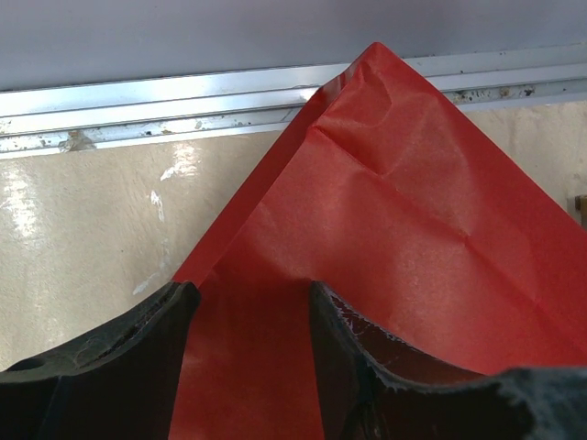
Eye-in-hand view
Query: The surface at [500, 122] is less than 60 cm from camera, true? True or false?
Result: true
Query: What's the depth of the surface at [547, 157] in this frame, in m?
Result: 0.261 m
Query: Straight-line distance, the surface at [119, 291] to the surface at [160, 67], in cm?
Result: 13.4 cm
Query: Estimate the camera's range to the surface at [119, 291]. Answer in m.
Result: 0.210 m
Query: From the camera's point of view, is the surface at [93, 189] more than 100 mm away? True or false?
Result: true
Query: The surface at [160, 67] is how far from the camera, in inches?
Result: 9.2 in
